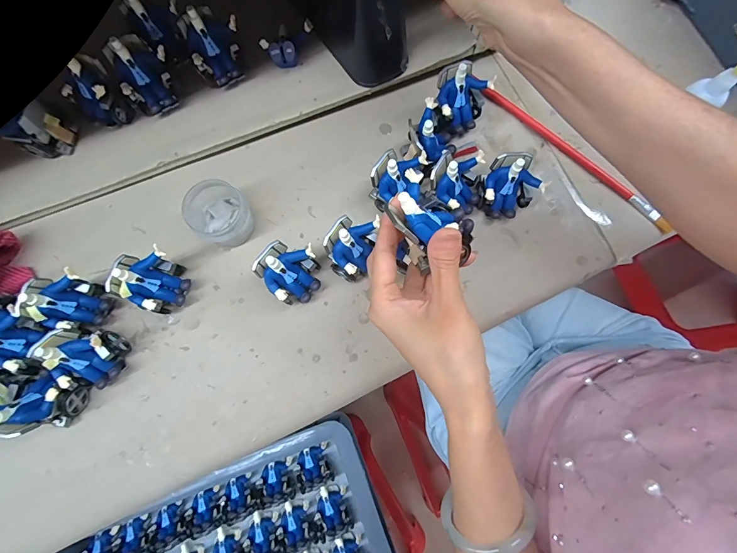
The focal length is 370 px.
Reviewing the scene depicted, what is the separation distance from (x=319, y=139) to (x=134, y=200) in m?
0.196

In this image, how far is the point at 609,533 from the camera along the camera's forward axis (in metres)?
0.199

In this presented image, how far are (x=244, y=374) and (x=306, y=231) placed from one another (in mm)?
148

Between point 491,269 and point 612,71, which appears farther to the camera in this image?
point 491,269

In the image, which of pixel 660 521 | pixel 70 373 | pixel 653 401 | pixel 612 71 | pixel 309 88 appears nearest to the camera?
pixel 660 521

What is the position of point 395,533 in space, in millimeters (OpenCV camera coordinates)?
(62, 589, 845)

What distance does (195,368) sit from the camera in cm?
34.1

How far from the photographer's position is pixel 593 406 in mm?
303

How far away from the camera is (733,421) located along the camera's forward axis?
0.681 ft

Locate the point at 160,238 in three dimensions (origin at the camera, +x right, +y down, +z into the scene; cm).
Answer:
(-20.6, -3.8, 36.5)

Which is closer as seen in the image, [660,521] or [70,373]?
[660,521]

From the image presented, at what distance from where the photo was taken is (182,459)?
12.79 inches

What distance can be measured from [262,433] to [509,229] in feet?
0.999

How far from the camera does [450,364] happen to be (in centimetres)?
21.8

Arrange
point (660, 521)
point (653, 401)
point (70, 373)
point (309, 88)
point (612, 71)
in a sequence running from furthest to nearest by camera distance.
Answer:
point (309, 88) → point (70, 373) → point (653, 401) → point (612, 71) → point (660, 521)

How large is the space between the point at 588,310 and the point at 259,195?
1.475ft

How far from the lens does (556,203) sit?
376 mm

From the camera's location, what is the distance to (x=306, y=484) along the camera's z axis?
1.621 feet

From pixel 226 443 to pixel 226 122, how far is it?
0.306 meters

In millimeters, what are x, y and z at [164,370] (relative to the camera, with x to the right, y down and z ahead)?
(-188, 87, 342)

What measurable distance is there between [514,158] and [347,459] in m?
0.369

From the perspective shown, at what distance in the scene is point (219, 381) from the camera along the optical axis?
13.41 inches

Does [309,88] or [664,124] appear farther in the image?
[309,88]
